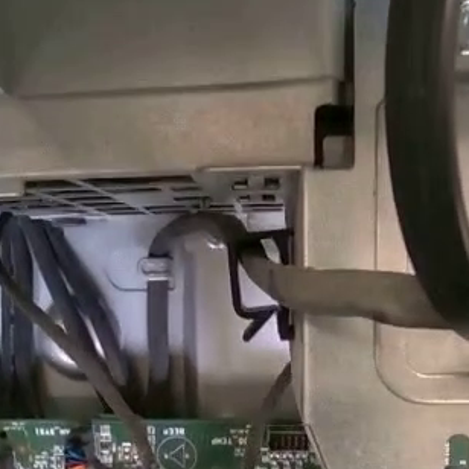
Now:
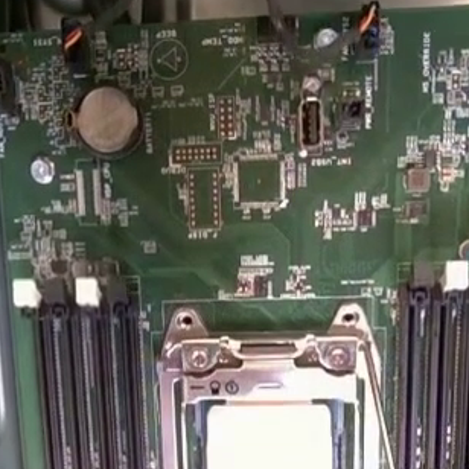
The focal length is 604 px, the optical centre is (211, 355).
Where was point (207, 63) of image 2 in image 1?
[217, 460]
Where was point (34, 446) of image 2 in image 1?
out of view
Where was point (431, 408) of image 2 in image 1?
out of view
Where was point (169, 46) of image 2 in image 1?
[177, 443]
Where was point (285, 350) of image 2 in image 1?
out of view
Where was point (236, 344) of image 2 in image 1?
out of view
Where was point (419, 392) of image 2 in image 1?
out of view
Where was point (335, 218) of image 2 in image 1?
out of view
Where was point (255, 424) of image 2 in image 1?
out of view
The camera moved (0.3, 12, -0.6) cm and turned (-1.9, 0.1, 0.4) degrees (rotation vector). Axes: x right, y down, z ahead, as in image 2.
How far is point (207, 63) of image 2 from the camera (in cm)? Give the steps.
Same point in image 1: (217, 460)
Lens distortion: small
With the camera's turn undone = (217, 460) rotated by (1.9, -0.1, -0.4) degrees = (217, 439)
Parallax in y = 439 - 63 = 376 px
Pixels from centre = 439 - 355 = 84 px
Depth = (focal length · move down - pixels from centre · move ahead) / parallax = (604 · 12 - 84 · (-0.6)) / 376 = (7248 - (-50.4)) / 376 = 7298.4 / 376 = 19.4 cm
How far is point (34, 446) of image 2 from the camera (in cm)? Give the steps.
Same point in image 1: out of view, so can't triangulate
Estimated depth ≈ 21.7 cm
